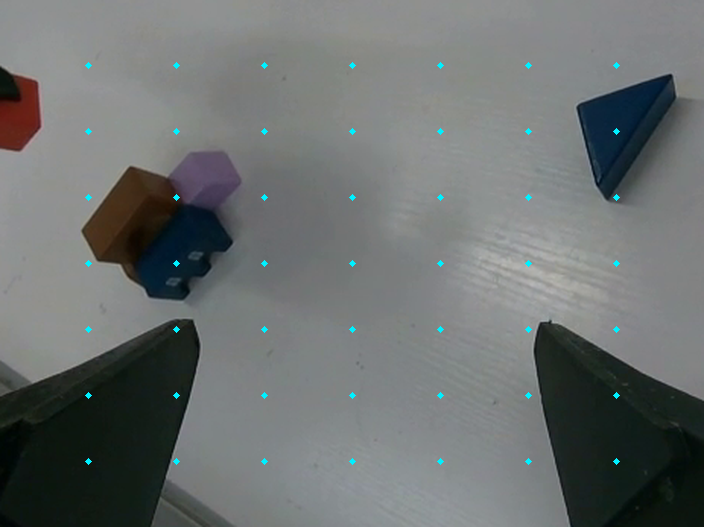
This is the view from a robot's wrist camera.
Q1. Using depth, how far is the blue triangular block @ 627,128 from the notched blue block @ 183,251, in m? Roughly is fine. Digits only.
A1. 0.27

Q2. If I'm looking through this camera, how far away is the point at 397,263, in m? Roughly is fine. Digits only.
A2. 0.34

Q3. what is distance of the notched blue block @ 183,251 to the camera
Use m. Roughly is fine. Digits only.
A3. 0.38

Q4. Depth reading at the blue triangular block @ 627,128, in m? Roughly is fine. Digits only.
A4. 0.25

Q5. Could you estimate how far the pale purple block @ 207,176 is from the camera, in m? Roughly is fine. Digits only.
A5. 0.39

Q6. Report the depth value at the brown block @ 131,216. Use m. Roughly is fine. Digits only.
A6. 0.38

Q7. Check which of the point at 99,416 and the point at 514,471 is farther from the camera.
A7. point at 514,471

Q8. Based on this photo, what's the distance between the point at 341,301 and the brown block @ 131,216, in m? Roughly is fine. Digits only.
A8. 0.14

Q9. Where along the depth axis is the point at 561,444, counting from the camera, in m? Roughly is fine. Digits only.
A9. 0.12

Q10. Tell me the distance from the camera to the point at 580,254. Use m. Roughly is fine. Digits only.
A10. 0.28

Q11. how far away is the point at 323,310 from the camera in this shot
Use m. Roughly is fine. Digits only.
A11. 0.36

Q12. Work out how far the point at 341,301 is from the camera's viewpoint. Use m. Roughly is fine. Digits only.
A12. 0.35

